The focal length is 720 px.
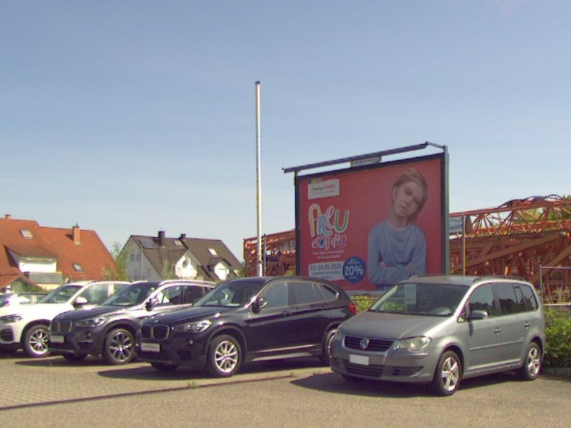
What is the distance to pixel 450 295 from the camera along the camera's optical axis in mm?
12710

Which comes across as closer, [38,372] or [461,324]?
[461,324]

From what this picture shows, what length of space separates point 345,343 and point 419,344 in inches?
40.6

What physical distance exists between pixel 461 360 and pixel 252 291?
369cm

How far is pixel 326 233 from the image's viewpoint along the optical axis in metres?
16.2

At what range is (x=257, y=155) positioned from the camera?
17.1 meters

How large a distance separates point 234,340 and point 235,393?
2.29 meters

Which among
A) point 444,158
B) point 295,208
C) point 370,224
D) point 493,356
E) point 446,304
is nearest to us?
point 493,356

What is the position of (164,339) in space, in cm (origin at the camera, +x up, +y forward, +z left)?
(-189, 1098, 190)

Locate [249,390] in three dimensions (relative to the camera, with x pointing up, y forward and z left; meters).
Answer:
(-2.26, 9.36, 0.49)

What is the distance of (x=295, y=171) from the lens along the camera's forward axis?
1677cm

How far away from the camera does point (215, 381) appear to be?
10.1m

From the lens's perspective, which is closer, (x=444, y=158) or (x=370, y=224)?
(x=444, y=158)

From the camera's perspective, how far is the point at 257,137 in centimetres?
1715

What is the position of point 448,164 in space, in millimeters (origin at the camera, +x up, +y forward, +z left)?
(907, 14407, -3180)

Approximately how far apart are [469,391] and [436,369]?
0.74 meters

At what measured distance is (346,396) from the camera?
9100 millimetres

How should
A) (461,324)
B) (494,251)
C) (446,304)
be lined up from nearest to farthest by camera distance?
(461,324) < (446,304) < (494,251)

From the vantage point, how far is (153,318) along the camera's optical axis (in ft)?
37.5

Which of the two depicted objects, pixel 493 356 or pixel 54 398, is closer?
pixel 54 398

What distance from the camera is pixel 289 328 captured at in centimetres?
1219

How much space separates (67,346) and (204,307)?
3.48 m

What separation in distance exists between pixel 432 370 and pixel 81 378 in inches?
204
